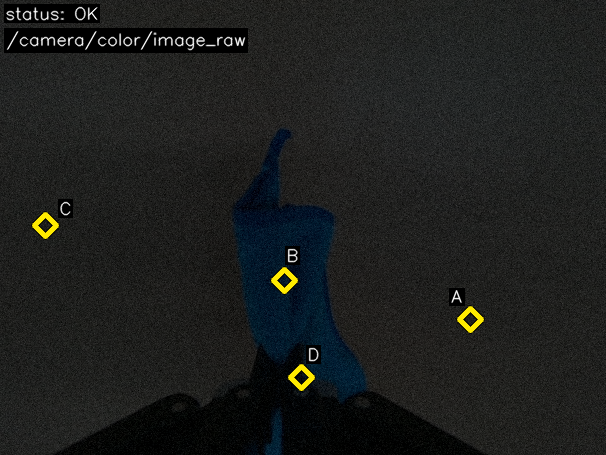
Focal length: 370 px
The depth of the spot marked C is 15 inches.
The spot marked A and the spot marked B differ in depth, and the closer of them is the spot marked B.
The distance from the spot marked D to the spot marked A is 12 inches.
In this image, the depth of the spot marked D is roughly 5 inches.
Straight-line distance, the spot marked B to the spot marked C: 14 inches.
